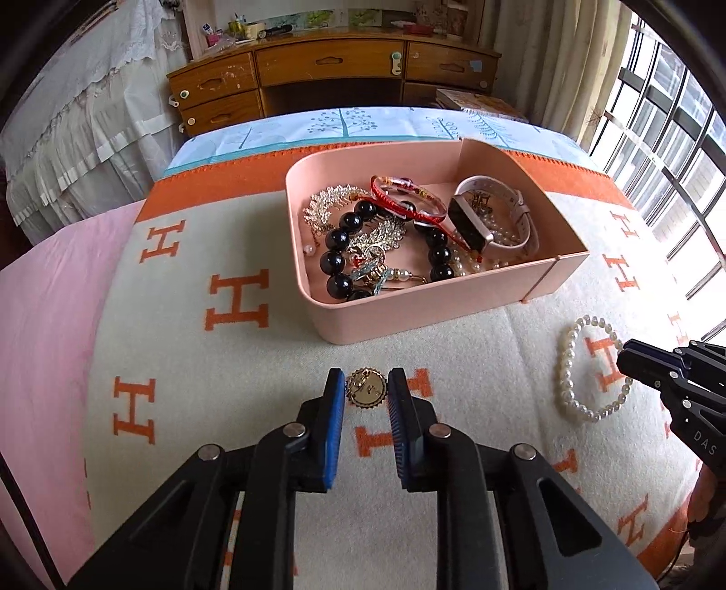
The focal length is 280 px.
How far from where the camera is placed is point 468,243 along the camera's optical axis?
0.594ft

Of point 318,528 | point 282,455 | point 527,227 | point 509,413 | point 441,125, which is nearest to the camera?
point 282,455

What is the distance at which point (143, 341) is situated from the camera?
155mm

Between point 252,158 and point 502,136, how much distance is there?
321 millimetres

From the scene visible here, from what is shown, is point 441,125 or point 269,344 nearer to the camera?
point 269,344

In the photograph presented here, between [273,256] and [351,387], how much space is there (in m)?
0.113

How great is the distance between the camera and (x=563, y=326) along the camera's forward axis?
0.521 ft

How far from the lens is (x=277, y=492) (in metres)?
0.052

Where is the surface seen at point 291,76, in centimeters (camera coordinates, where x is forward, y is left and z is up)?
(66.7, 22.9, 76.9)

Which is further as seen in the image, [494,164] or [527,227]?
[494,164]

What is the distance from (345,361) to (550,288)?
147 millimetres

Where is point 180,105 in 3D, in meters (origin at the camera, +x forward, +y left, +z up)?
(0.654, 0.659, 0.738)

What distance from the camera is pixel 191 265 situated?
185 mm

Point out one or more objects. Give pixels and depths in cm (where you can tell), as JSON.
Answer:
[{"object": "wooden desk", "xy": [326, 67]}, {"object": "watch", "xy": [494, 218], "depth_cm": 19.8}, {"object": "pink box", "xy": [453, 313], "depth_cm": 15.3}, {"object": "red cord bracelet", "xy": [408, 194]}, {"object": "black bead bracelet", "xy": [338, 238]}, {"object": "round gold brooch", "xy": [367, 389], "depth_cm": 11.9}]

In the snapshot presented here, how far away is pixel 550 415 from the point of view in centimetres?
13.2

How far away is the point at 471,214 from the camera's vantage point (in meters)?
0.165

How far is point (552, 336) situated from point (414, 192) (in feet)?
0.494

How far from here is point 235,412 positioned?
0.449 ft
